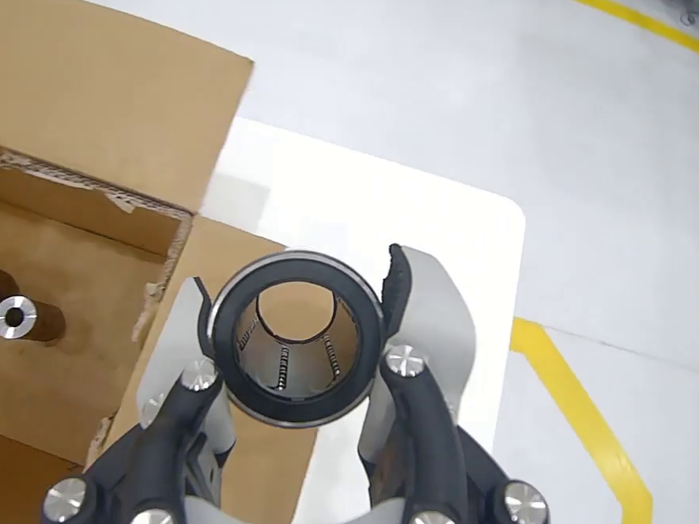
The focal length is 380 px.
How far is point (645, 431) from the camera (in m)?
1.019
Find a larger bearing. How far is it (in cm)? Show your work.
Location: (289, 382)
Edge pixels: (266, 256), (332, 419)
Apparent size = sqrt((332 - 266)^2 + (419 - 256)^2) = 176 px
Actual size ≈ 4.8 cm
Depth = focal length * actual size / apparent size = 380 * 4.8 / 176 = 10.4 cm
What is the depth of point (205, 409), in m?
0.084
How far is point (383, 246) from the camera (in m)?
0.434
